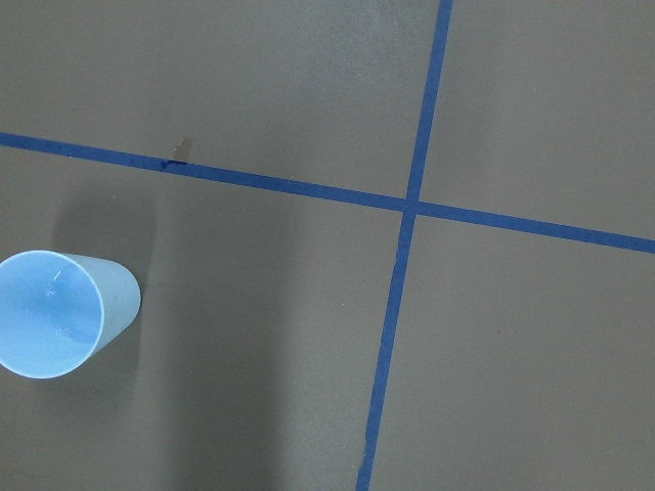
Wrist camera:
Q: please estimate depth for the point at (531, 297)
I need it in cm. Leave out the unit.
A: 36.5
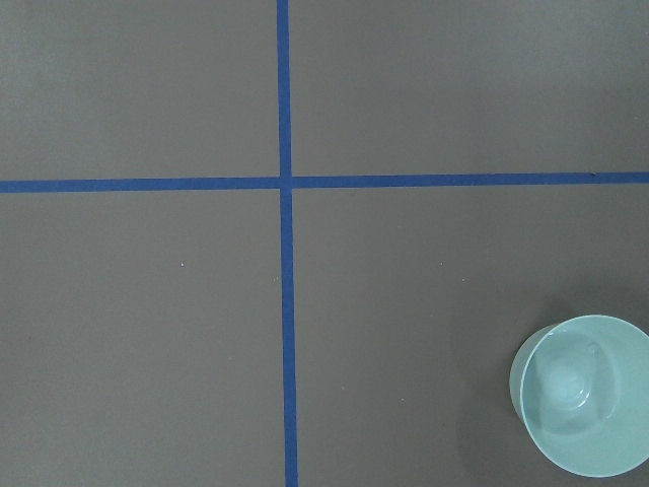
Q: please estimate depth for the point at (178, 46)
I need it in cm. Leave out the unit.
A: 40.2
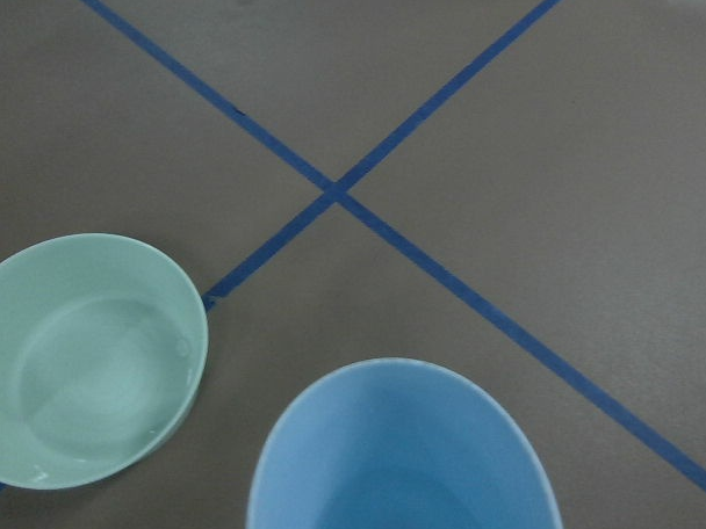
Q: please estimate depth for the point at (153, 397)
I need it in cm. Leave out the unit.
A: 27.2
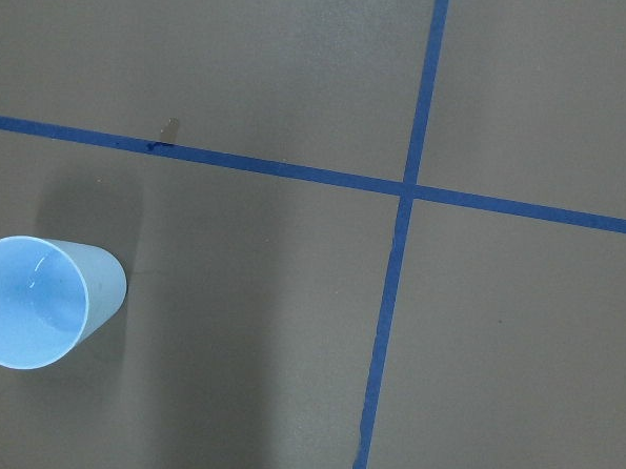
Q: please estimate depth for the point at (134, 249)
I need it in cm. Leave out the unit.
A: 35.9
